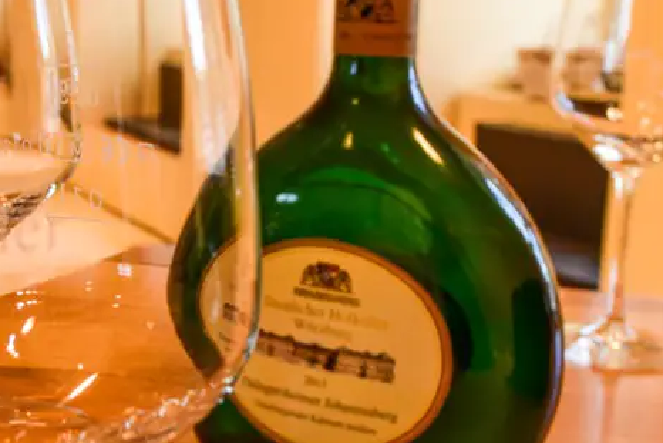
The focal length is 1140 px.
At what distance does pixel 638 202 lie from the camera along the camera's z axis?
8.53 ft

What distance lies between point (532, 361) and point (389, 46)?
0.45 ft

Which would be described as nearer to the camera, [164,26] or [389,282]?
[164,26]

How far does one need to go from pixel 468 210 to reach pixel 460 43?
125 inches

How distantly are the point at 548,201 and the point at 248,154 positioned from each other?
8.96 feet

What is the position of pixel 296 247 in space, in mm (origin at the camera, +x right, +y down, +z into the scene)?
(-14, 10, 461)

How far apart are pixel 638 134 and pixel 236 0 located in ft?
1.96

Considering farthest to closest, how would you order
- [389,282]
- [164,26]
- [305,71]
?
[305,71]
[389,282]
[164,26]

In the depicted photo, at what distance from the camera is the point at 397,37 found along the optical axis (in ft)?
1.45

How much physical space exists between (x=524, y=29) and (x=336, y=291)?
3392mm

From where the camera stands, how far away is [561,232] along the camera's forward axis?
9.72 feet

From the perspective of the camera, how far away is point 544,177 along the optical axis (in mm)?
2969

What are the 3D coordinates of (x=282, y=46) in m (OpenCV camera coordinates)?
(-0.15, -0.52, 3.35)

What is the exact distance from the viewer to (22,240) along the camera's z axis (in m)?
0.32

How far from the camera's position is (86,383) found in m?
0.31

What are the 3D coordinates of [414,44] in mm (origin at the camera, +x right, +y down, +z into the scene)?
(33, -70, 452)

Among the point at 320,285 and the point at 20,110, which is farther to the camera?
the point at 320,285

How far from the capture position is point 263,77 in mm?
3410

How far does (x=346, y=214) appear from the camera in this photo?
46 centimetres

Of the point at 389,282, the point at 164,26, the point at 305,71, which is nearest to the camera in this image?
the point at 164,26

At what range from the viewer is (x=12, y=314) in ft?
1.08

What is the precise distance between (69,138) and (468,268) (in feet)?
0.63

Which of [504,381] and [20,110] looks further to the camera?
[504,381]
